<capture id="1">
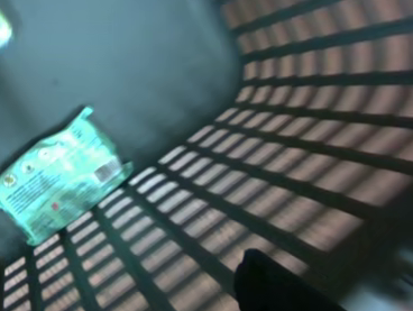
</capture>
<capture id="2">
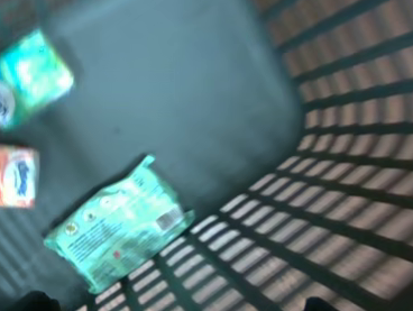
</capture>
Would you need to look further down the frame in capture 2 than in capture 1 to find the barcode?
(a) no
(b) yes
(b) yes
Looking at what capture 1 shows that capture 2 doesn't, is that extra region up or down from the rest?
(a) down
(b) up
(a) down
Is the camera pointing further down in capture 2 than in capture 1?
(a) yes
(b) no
(b) no
